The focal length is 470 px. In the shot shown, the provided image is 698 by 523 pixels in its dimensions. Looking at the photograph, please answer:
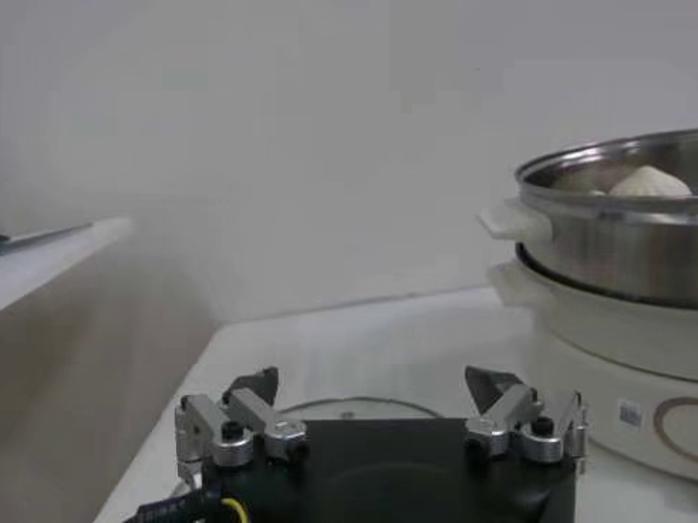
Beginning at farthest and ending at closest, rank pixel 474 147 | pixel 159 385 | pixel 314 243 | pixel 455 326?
pixel 159 385 > pixel 314 243 > pixel 474 147 > pixel 455 326

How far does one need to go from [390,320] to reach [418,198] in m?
0.187

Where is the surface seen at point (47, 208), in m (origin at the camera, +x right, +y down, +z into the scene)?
(-0.464, -0.082, 0.713)

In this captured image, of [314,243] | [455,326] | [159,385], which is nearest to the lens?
[455,326]

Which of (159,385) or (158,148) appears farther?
(159,385)

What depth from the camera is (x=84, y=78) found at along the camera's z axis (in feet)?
2.148

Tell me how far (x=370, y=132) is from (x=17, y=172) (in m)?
0.532

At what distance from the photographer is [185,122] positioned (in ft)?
2.207

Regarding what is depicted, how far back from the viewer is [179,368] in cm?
79.9

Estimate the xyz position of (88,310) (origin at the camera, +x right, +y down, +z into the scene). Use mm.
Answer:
(-430, 81, 766)

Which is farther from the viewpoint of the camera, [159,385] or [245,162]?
[159,385]

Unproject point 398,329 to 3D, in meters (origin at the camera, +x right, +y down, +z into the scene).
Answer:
(0.070, 0.095, 0.657)

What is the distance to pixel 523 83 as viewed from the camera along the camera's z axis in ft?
2.139

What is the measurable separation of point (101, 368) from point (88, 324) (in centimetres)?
8.4

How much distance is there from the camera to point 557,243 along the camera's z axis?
0.359 metres

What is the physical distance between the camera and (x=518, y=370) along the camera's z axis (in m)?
0.515

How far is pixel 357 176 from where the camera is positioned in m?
0.695

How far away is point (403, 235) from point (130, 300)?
455 millimetres

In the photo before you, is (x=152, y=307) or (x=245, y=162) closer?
(x=245, y=162)

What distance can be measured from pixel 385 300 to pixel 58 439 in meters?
0.655

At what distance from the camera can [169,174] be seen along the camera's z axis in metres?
0.696

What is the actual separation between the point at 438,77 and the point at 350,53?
0.126m

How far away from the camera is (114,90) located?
0.659 metres
